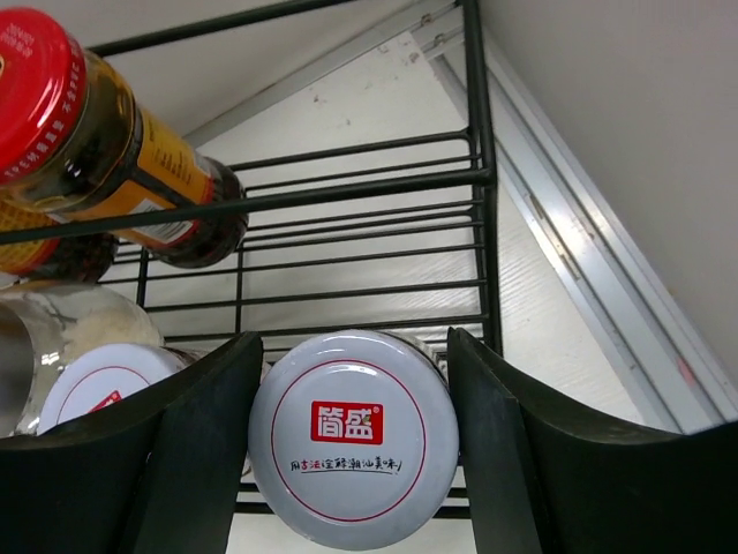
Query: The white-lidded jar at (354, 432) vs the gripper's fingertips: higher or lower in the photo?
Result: In the photo, the white-lidded jar at (354, 432) appears lower than the gripper's fingertips.
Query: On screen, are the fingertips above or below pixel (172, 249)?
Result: In the image, the fingertips are below pixel (172, 249).
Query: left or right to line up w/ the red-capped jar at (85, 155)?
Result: Left, I think.
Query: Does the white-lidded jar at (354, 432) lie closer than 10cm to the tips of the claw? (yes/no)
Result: Yes.
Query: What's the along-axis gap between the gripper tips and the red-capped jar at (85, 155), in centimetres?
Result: About 5.5cm.
